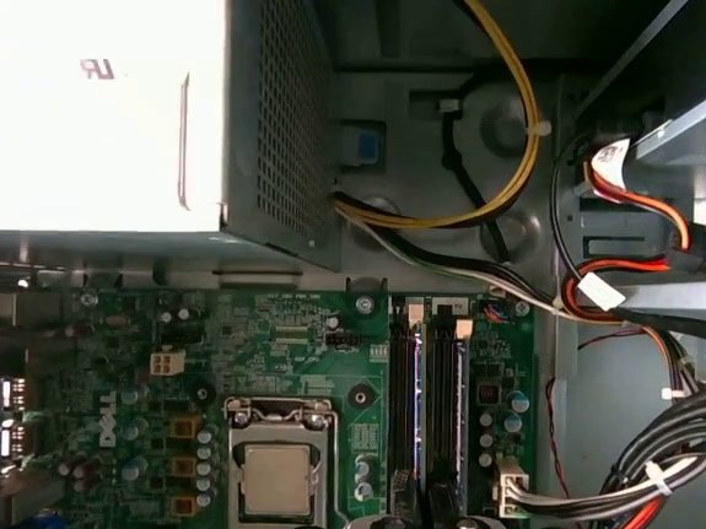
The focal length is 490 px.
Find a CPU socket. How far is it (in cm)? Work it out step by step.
Location: (279, 436)
Edges: (230, 468), (327, 468)
Size in pixels = 327 - 230 = 97 px
Actual size ≈ 4.5 cm
Distance from the camera = focal length * actual size / size in pixels = 490 * 4.5 / 97 = 22.7 cm
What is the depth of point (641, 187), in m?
0.184
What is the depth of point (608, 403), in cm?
23.8
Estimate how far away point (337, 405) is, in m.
0.227
